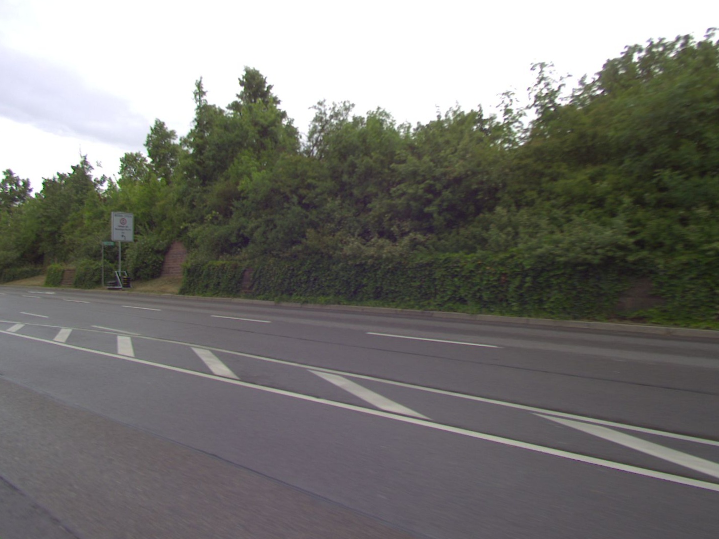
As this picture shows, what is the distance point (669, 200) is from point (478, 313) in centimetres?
478

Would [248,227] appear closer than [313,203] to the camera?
No

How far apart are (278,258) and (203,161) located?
415 inches

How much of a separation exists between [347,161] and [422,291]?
6957 mm

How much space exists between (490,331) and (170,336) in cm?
694

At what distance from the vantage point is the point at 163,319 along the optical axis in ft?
47.0

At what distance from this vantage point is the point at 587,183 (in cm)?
1228

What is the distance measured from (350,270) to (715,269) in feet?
30.8

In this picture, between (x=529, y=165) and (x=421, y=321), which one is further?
(x=529, y=165)

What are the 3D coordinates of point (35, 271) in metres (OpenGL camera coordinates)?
(-28.62, -0.20, -42.07)

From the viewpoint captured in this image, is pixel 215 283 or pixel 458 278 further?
pixel 215 283

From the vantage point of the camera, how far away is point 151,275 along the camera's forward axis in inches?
1109

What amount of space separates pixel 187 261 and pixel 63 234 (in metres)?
22.6

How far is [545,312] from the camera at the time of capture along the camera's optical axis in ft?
39.4

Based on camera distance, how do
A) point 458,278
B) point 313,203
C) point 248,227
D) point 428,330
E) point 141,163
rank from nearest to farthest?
point 428,330 → point 458,278 → point 313,203 → point 248,227 → point 141,163

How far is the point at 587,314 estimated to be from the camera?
11562mm

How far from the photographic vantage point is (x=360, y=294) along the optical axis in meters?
15.9

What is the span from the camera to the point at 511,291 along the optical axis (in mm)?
12644

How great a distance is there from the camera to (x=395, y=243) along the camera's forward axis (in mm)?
16560

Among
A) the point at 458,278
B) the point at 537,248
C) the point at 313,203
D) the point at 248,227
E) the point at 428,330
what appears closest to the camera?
the point at 428,330

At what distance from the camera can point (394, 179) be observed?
57.1 ft

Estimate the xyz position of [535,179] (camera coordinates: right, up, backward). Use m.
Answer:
(4.74, 2.36, -13.85)

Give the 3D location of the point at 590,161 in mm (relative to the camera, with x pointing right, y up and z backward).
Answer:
(6334, 2898, -14280)
